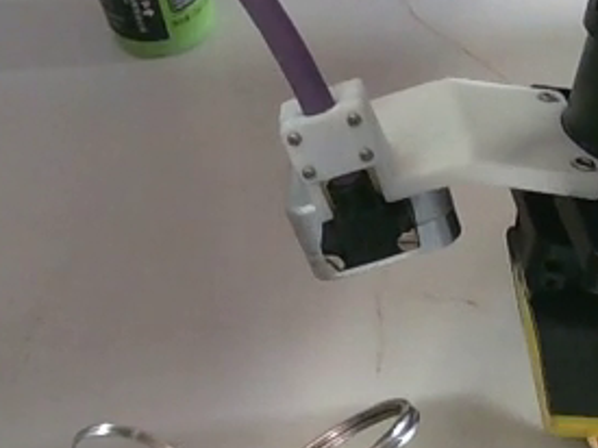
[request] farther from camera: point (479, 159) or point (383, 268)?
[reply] point (383, 268)
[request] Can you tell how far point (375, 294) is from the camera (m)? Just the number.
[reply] 0.319
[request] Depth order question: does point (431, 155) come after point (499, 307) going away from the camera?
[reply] no
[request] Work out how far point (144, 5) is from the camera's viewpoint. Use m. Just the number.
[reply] 0.392
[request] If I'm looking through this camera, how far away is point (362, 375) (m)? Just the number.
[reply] 0.298
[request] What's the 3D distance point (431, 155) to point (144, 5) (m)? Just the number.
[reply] 0.233
